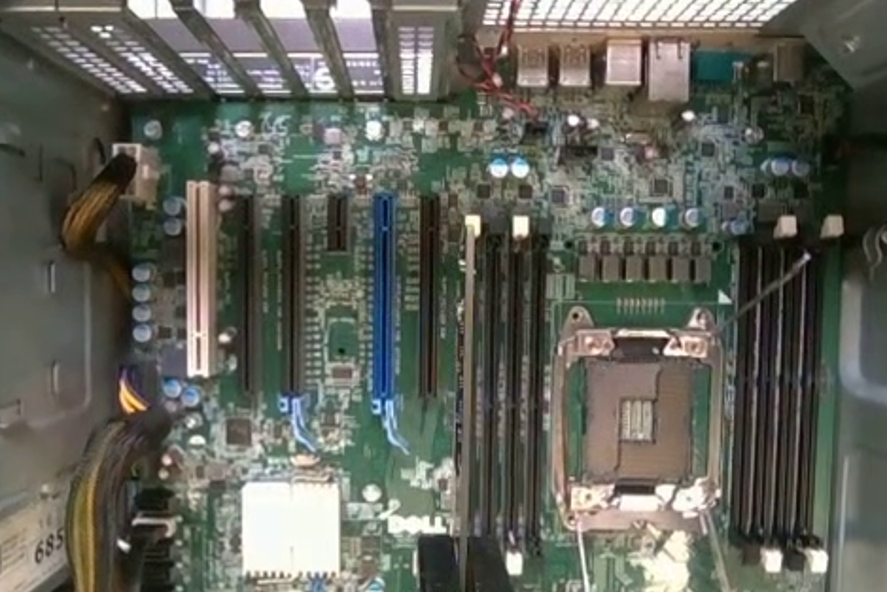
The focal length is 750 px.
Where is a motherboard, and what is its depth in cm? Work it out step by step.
Position in the image: (519, 320)
Edges: (133, 338), (834, 359)
Apparent size = √((834 − 133)² + (359 − 338)²) = 701 px
Actual size ≈ 31.6 cm
Distance from the camera = focal length × actual size / apparent size = 750 × 31.6 / 701 = 33.8 cm
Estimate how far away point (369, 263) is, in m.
0.337
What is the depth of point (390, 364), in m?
0.331
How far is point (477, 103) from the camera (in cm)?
33.2
